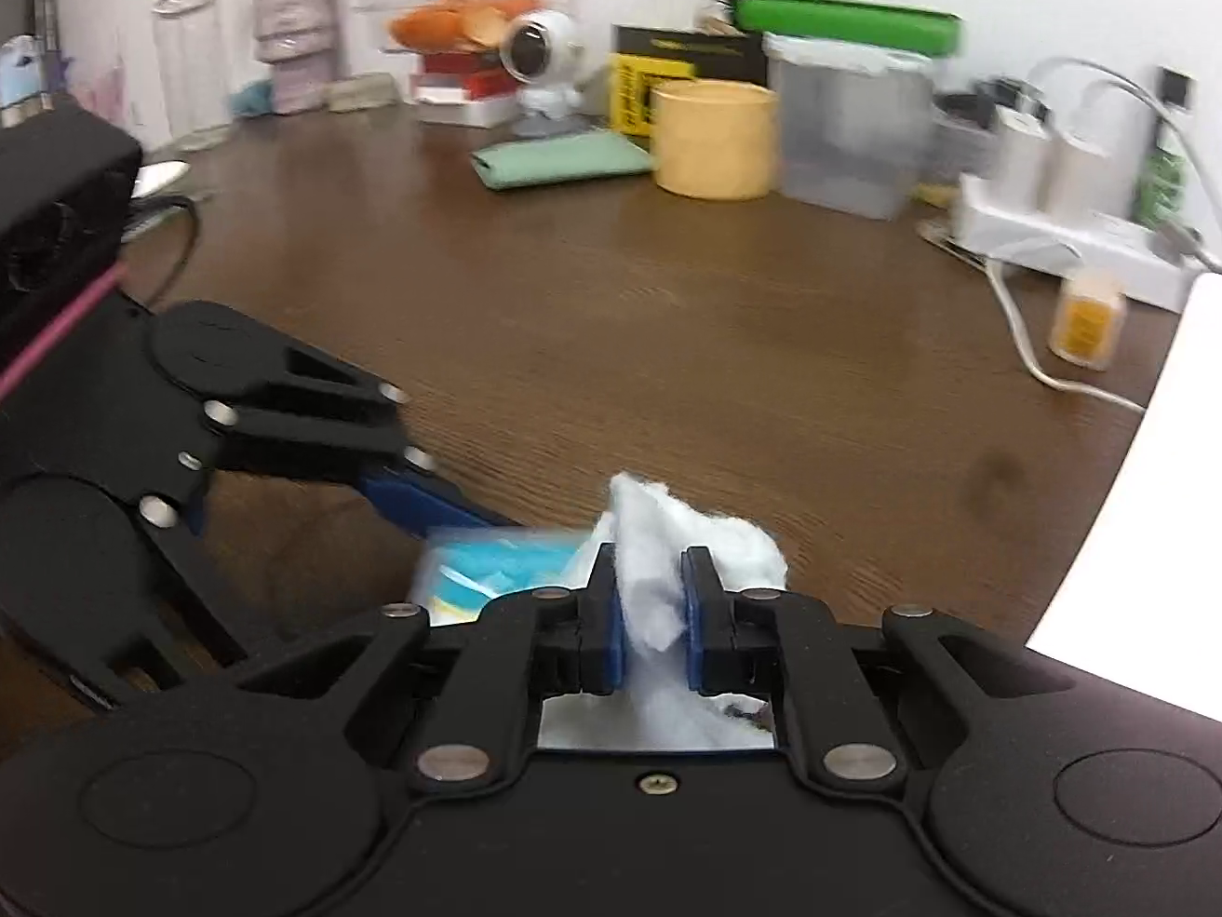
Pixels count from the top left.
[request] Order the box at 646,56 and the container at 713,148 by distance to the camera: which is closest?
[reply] The container
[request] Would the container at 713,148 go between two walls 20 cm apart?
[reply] Yes
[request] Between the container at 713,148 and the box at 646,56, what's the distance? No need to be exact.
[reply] Approximately 21 cm
